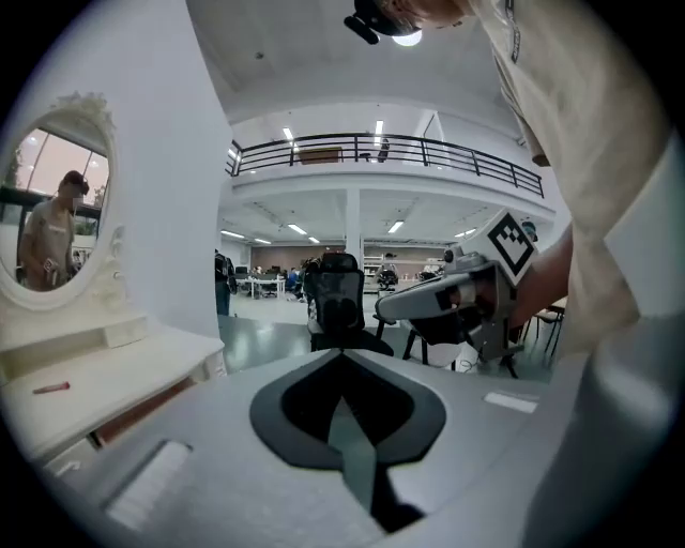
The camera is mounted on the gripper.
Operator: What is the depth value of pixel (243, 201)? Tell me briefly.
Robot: It's about 2.96 metres away.
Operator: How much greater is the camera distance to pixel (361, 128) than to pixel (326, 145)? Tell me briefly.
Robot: 0.95 metres more distance.
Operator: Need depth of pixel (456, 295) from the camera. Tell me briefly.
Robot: 0.16 metres from the camera.
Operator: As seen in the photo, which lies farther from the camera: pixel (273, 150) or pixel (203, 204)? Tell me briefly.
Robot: Pixel (273, 150).
